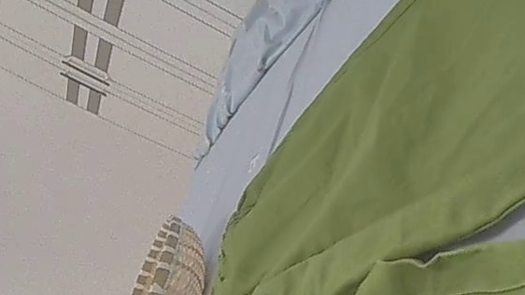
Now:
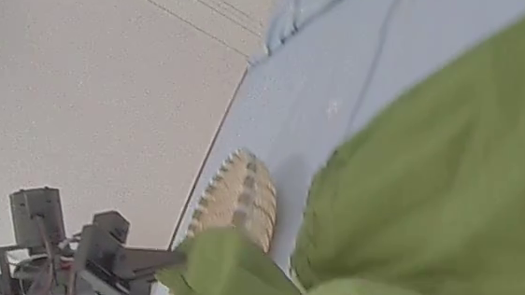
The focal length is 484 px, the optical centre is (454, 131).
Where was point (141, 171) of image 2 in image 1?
out of view
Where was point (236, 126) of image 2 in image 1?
[182, 218]
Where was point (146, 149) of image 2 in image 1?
[113, 272]
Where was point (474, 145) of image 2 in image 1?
[346, 137]
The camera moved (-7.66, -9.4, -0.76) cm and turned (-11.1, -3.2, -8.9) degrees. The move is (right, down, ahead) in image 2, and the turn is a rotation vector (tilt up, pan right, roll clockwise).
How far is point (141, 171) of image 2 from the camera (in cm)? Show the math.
Same point in image 1: out of view, so can't triangulate
Depth ≈ 304.9 cm
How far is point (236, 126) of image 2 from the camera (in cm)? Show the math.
Same point in image 1: (182, 218)
Lens distortion: too large to triangulate
Depth ≈ 118.4 cm
